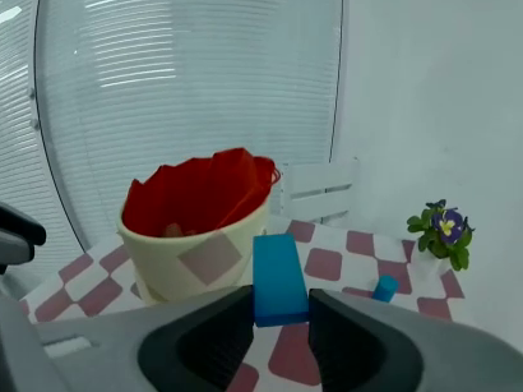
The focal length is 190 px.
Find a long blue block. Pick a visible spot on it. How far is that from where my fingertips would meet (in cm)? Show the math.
Where the fingertips would meet: pixel (274, 287), depth ≈ 10.7 cm
Long blue block: pixel (278, 276), depth ≈ 11.5 cm
Ahead = object depth - fingertip depth = 11.5 - 10.7 = 0.8 cm
Right of the fingertips ≈ 0.2 cm
Down from the fingertips ≈ -0.3 cm
Distance = √(ahead² + right² + down²) = √(0.8² + 0.2² + (-0.3)²) = 0.9 cm
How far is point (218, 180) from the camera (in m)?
0.278
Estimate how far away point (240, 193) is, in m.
0.262
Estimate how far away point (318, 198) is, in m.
0.770
